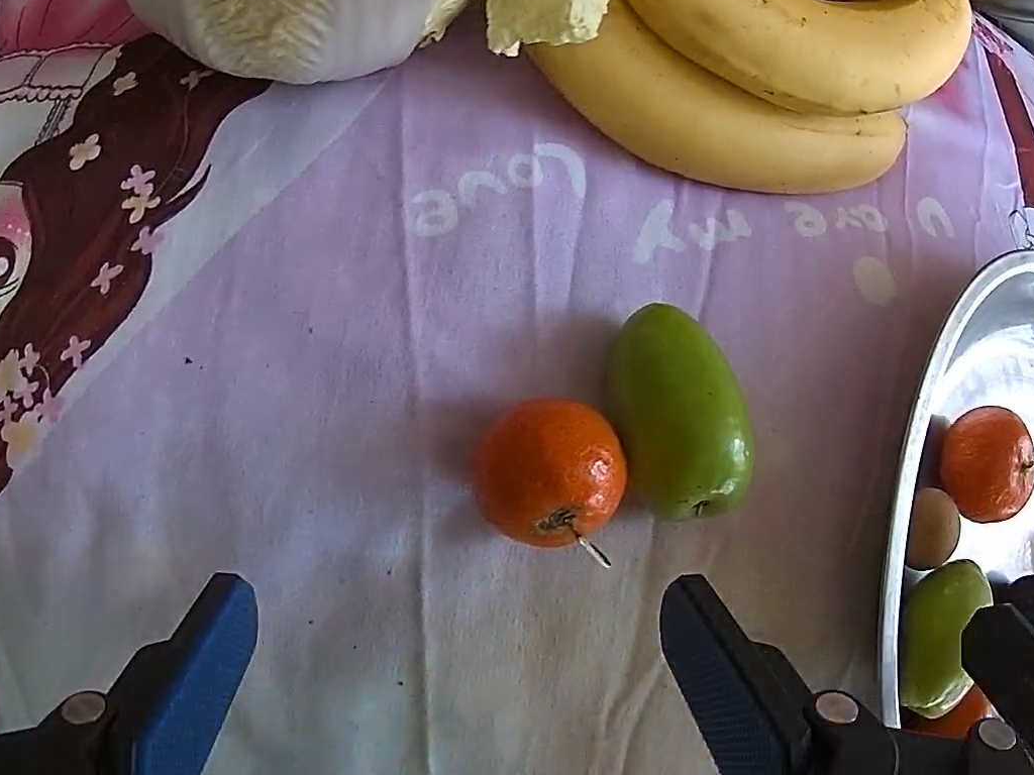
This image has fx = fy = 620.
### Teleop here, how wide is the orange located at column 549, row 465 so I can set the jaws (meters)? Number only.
0.037

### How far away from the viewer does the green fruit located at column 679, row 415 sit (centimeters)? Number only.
14.4

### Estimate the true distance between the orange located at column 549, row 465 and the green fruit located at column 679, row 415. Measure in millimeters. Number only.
36

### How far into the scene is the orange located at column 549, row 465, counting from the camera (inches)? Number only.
5.5

